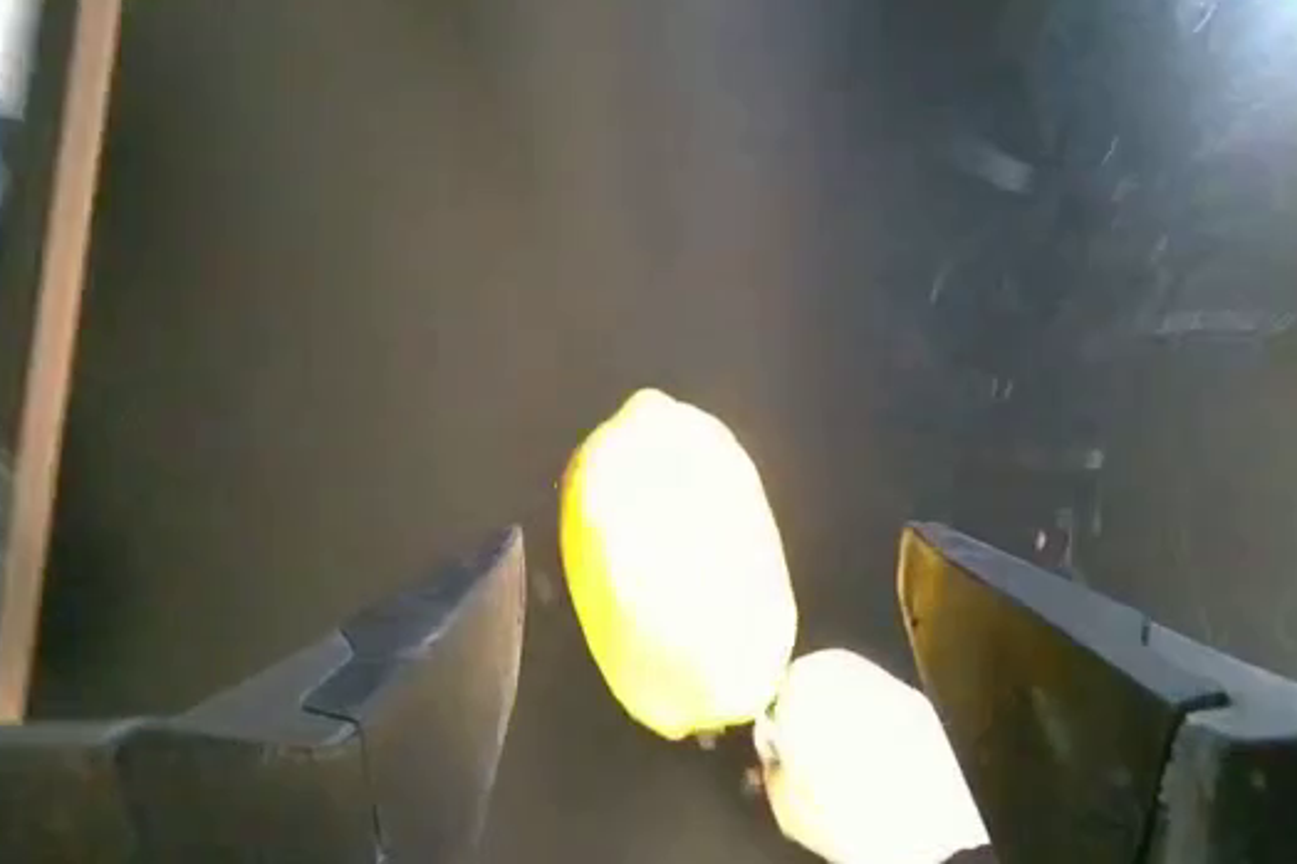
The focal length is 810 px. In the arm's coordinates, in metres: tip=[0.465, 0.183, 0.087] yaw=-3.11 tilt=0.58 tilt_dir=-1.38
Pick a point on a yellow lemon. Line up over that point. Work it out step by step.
Yellow lemon: pixel (676, 578)
Spot straight below the gripper: (730, 569)
Offset right in the picture ≈ -0.010 m
Offset up in the picture ≈ -0.002 m
Picture right, in the arm's axes = (cos(yaw), sin(yaw)) = (cos(-3.11), sin(-3.11)) = (-1.000, -0.032)
Picture up, in the arm's axes = (-sin(yaw), cos(yaw)) = (0.032, -1.000)
Move = offset right × picture right + offset up × picture up = -0.010 × (-1.000, -0.032) + (-0.002) × (0.032, -1.000) = (0.010, 0.002) m
Target = tip + move = (0.465, 0.183) + (0.010, 0.002) = (0.475, 0.185) m
Length of the move = √(0.010² + 0.002²) = 0.010 m
Lined up before moving (within 0.02 m)? 0.010 < 0.02, so yes
